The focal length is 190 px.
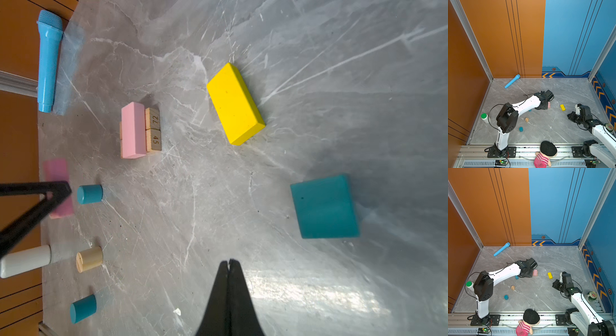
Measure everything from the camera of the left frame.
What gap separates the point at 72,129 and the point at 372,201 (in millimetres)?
555

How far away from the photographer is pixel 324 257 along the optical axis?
129mm

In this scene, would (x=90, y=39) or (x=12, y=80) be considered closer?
(x=90, y=39)

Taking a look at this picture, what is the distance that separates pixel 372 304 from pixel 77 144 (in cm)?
52.7

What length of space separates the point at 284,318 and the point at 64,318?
1.858 feet

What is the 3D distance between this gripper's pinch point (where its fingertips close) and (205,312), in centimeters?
3.2

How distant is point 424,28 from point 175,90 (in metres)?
0.211

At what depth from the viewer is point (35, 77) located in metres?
0.676

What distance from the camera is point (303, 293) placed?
0.452 ft

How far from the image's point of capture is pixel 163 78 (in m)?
0.239

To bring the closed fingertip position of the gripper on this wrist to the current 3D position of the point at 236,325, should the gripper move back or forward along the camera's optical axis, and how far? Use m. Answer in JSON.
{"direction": "back", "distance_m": 0.036}

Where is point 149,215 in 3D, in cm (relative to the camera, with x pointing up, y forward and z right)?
(-5.8, 25.5, -9.8)

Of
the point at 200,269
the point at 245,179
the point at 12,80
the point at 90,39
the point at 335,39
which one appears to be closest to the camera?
the point at 335,39

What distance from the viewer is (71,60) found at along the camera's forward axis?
1.494ft

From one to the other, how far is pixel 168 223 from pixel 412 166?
224 millimetres

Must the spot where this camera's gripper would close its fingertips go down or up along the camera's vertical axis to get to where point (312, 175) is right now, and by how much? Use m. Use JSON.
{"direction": "up", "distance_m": 0.043}

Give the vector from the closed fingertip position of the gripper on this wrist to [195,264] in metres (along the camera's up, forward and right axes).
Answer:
(-0.047, 0.108, -0.033)

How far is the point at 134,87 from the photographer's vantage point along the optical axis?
28.0 centimetres

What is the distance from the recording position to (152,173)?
0.824 ft

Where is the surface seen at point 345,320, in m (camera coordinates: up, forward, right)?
(-0.092, 0.122, 0.079)

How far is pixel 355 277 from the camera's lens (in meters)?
0.118

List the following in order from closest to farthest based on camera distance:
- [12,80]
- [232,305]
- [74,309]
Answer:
[232,305]
[74,309]
[12,80]

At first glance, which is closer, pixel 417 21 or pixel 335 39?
pixel 417 21

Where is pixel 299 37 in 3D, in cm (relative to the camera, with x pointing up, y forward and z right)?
(9.3, 13.9, 5.7)

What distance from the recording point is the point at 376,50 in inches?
4.37

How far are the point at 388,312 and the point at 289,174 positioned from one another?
9.4 cm

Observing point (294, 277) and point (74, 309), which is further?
point (74, 309)
